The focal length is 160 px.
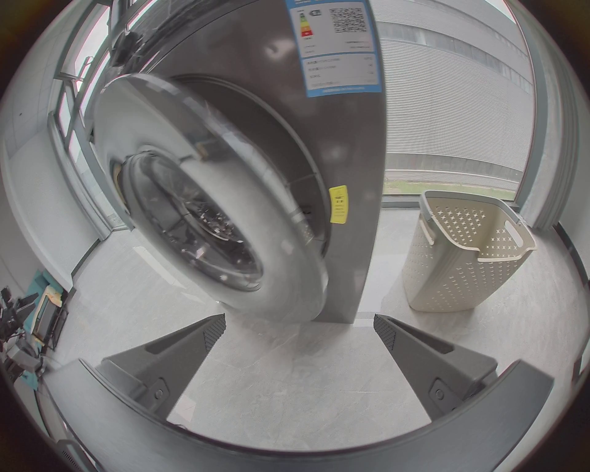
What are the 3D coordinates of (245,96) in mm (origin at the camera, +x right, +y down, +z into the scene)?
(-52, -143, 126)

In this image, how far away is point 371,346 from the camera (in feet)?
1.387

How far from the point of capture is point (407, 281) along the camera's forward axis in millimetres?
523

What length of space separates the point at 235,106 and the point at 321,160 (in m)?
0.112

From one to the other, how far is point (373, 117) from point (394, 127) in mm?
798

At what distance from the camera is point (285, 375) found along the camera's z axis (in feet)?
1.340

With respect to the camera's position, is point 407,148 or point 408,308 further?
point 407,148

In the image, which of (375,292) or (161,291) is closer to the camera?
(375,292)

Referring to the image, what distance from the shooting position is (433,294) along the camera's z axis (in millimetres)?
369

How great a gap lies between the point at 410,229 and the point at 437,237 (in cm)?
53.1

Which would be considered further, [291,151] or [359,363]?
[359,363]

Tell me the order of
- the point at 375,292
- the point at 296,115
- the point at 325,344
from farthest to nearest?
1. the point at 375,292
2. the point at 325,344
3. the point at 296,115

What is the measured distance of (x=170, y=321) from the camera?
0.607 metres

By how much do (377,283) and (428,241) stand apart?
12.06 inches

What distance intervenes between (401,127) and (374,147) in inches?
31.92

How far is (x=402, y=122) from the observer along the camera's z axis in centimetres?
60.2

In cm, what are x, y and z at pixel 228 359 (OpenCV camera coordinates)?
(-24.8, 45.2, 46.4)

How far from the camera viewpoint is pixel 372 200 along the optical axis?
177 mm

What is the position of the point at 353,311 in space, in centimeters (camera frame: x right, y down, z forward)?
(15.5, 20.5, 39.7)

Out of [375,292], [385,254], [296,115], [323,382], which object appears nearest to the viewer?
[296,115]

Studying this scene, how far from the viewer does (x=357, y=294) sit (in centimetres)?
32.7

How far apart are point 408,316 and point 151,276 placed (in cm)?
151.3

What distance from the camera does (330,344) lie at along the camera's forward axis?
461 mm
